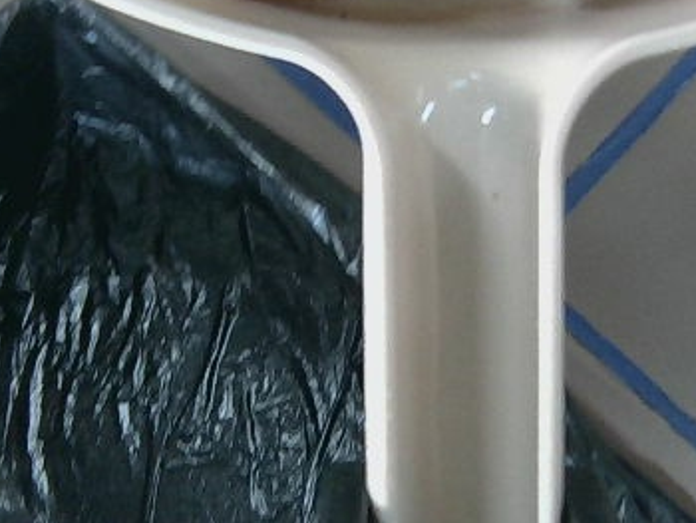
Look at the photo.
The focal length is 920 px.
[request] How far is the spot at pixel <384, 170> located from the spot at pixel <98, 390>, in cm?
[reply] 28.7 cm
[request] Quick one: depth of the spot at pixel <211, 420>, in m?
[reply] 0.387 m
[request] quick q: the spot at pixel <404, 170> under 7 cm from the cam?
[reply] no
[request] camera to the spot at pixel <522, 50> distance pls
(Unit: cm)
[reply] 14.2 cm
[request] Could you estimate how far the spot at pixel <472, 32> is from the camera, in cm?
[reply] 15.0 cm
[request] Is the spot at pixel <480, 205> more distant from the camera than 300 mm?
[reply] no
